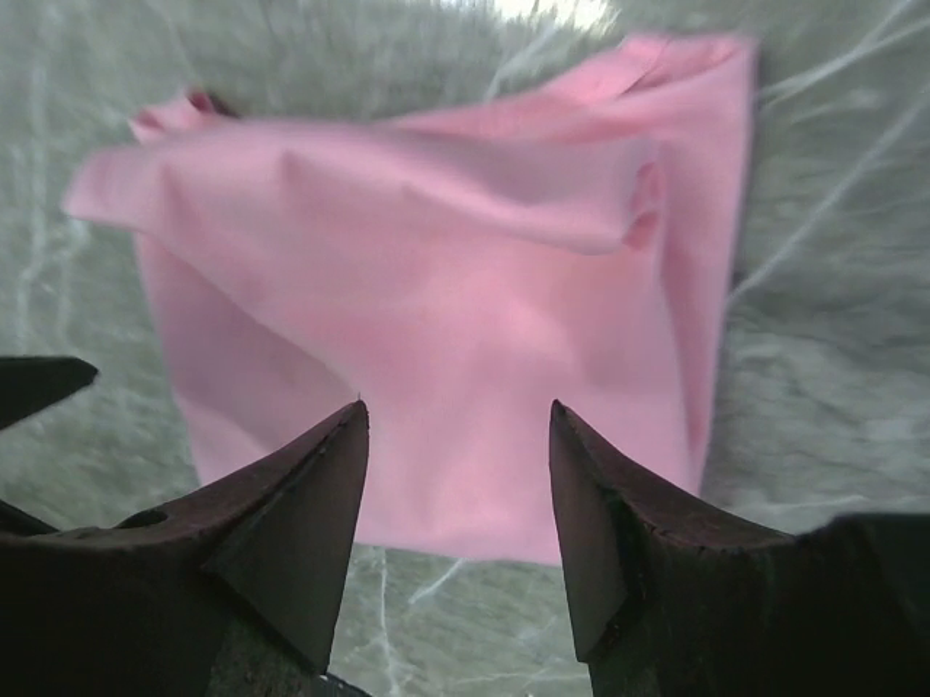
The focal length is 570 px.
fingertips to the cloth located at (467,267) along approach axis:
6 centimeters
